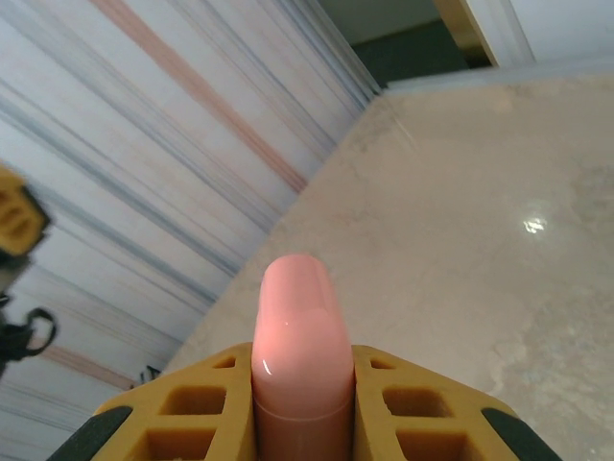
What is the depth value of point <378, 216>? Use a full sentence.
From the lens, point <378, 216> is about 53.0cm away.

Between point <550, 73> and point <100, 292>, which is at greater depth? Use a full sentence.
Of the two, point <550, 73> and point <100, 292>, the farther is point <100, 292>.

How far is point <100, 292> located from point <151, 345>? Use a full sentence.
The straight-line distance between point <100, 292> and point <151, 345> is 14.6cm.

I want to know how far point <445, 211> is from the camera. Use a full sentence.
Point <445, 211> has a depth from the camera of 45.0cm.

Could you estimate how far point <253, 122> is from the camera? Use a full sentence.
Point <253, 122> is at a depth of 73.2cm.

Point <550, 73> is how far from point <264, 69>? Use a full sentence.
Between point <264, 69> and point <550, 73>, the distance is 46.9cm.

